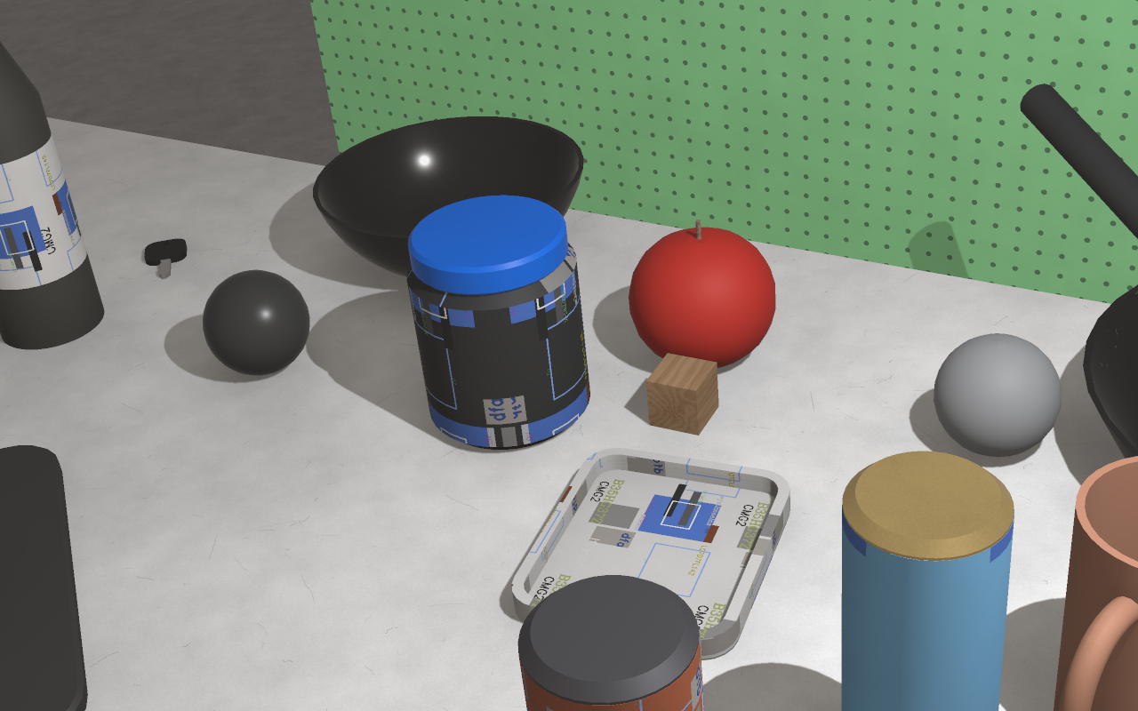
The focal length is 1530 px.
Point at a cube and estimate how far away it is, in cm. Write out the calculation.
Position in the image: (683, 394)
Edge pixels: (675, 430), (689, 357)
Apparent span = √((689 − 675)² + (430 − 357)²) = 74 px
Actual span ≈ 3.6 cm
Distance = focal length × actual span / apparent span = 1530 × 3.6 / 74 = 74.4 cm
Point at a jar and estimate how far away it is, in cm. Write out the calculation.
Position in the image: (499, 321)
Edge pixels: (483, 196), (511, 448)
Apparent span = √((511 − 483)² + (448 − 196)²) = 254 px
Actual span ≈ 12.4 cm
Distance = focal length × actual span / apparent span = 1530 × 12.4 / 254 = 74.7 cm
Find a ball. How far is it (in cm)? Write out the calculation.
Position in the image: (997, 395)
Edge pixels: (933, 395), (1061, 395)
Apparent span = 1061 − 933 = 128 px
Actual span ≈ 5.5 cm
Distance = focal length × actual span / apparent span = 1530 × 5.5 / 128 = 65.7 cm
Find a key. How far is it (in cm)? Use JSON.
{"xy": [165, 254], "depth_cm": 95.3}
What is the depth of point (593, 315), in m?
0.851
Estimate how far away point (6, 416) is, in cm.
81.9
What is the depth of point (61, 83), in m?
3.900
